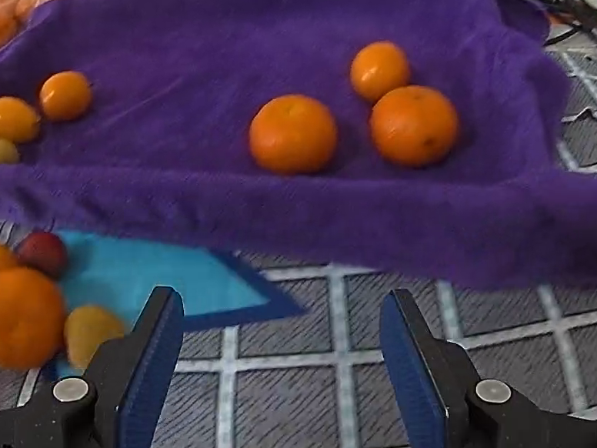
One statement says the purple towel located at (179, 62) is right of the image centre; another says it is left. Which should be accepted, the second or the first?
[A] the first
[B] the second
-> [B] the second
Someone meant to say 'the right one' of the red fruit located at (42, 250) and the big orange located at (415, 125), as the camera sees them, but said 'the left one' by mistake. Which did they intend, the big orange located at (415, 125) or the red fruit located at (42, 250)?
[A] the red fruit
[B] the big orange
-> [B] the big orange
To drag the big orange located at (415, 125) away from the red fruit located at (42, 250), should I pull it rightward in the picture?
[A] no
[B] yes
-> [B] yes
